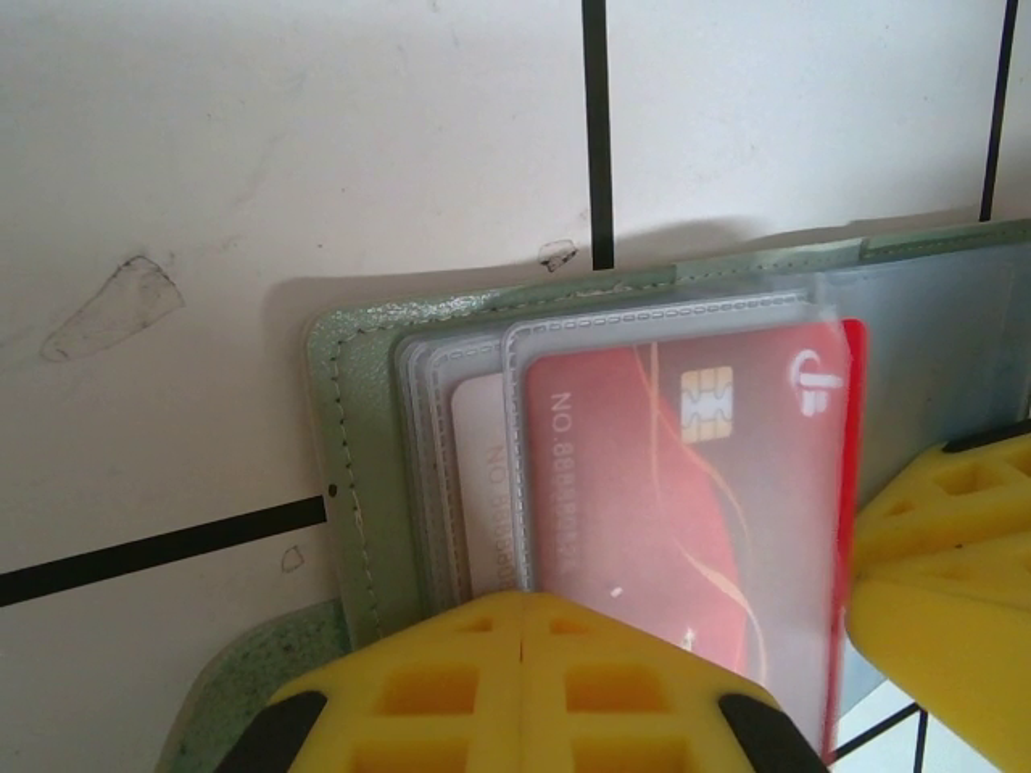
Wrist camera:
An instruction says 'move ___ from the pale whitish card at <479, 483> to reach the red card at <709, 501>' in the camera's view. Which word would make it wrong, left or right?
left
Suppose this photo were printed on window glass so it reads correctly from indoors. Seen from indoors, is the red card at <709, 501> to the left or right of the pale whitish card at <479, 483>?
right
